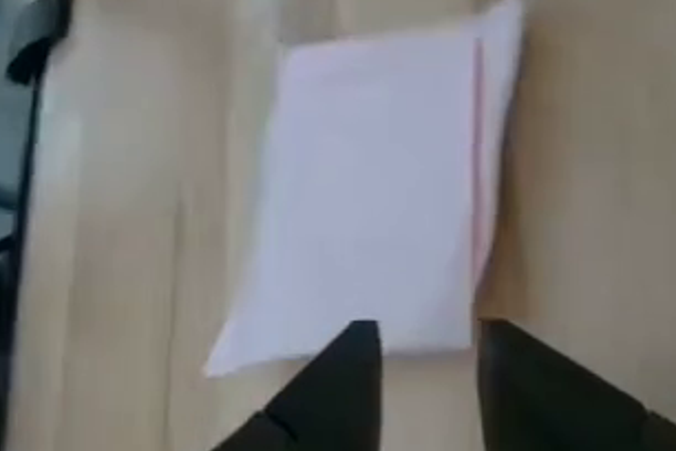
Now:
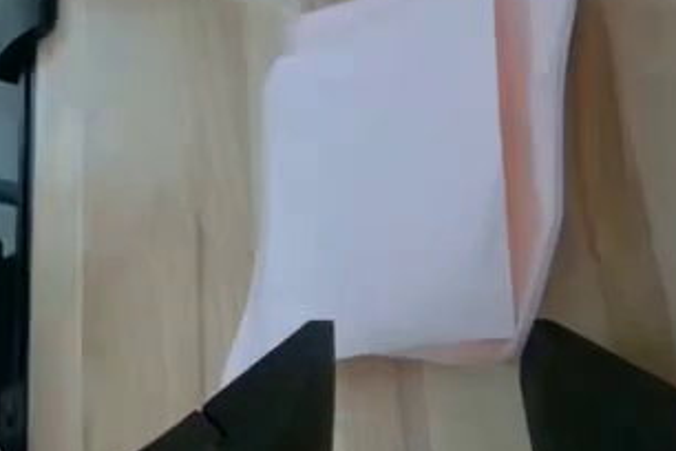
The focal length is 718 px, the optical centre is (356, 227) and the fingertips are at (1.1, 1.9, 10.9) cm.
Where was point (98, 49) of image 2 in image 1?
[103, 61]
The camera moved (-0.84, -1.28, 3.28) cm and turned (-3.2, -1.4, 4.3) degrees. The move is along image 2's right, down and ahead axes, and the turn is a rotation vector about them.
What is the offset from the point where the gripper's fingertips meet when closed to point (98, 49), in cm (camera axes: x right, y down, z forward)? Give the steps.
Match in image 1: (103, 61)
Lens distortion: small, but the point shifts too little to triangulate reliably
Depth ≈ 24.8 cm
Right of the camera = (x - centre x) * depth / focal length = (98 - 356) * 24.8 / 718 = -8.9 cm
Down from the camera = (y - centre y) * depth / focal length = (49 - 227) * 24.8 / 718 = -6.1 cm
Offset = (right, down, depth) - fingertips = (-8.9, -6.1, 24.8) - (1.1, 1.9, 10.9) = (-10.0, -8.0, 13.9) cm
Is that point where the fingertips would close? no
